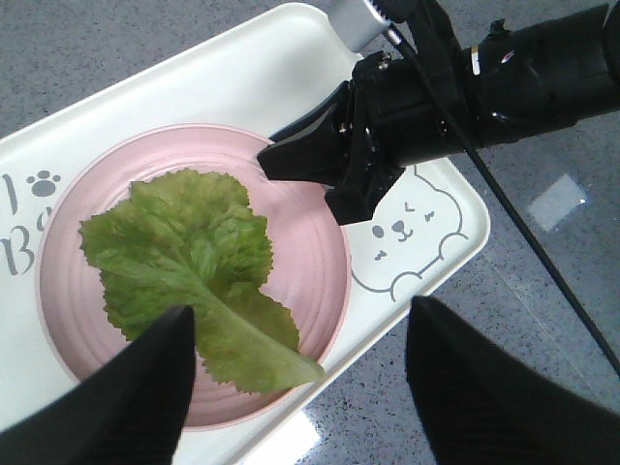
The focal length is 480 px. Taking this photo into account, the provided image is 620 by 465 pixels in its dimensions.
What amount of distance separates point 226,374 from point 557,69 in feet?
0.819

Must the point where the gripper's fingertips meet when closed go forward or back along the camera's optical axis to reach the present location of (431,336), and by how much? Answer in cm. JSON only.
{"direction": "back", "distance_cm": 1.9}

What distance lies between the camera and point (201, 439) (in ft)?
1.005

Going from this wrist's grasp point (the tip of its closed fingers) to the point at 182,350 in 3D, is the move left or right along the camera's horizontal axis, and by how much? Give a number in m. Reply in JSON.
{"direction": "left", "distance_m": 0.026}

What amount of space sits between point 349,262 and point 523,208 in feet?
0.594

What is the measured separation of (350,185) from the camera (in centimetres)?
25.1

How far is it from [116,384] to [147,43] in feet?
1.205

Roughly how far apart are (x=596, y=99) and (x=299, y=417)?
25.7cm

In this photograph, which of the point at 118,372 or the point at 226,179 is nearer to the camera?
the point at 118,372

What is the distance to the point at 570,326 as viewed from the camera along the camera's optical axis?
1.299ft

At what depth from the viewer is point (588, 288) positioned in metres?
0.411

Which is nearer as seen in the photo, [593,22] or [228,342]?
[593,22]

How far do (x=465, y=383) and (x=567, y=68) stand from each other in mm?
191

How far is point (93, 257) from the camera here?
0.298 meters

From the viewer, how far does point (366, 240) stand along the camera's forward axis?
1.229 feet

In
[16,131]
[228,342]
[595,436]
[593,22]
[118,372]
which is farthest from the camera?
[16,131]

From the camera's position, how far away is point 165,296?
307 mm

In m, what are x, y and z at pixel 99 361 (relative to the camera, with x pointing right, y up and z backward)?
(-0.125, -0.093, -0.303)

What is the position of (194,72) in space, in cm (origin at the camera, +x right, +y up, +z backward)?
(-8.5, 11.4, -38.9)

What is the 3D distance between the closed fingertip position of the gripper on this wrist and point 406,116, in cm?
16.8

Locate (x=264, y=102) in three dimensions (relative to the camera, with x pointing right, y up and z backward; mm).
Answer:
(-28, 91, -394)

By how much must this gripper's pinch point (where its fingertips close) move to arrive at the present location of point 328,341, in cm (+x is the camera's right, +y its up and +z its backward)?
(1.9, -5.6, -20.0)

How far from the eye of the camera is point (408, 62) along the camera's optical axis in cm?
25.7

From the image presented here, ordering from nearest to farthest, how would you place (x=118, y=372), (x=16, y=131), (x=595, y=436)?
(x=595, y=436), (x=118, y=372), (x=16, y=131)

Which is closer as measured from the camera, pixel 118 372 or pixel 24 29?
pixel 118 372

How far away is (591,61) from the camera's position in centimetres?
21.7

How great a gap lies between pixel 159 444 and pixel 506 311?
0.354 metres
